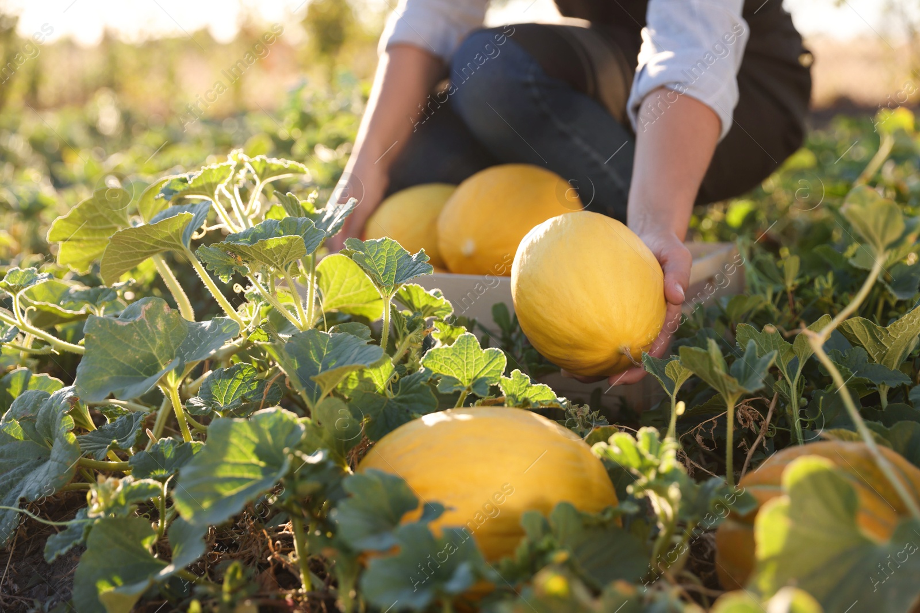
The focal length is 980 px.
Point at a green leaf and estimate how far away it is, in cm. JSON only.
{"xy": [144, 347], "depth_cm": 88.2}
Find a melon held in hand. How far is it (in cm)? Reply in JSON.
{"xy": [587, 294], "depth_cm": 97.3}
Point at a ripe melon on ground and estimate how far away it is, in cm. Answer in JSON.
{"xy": [492, 470], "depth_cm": 78.9}
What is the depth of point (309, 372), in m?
0.848
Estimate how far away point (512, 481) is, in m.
0.786
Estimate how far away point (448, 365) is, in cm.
89.7
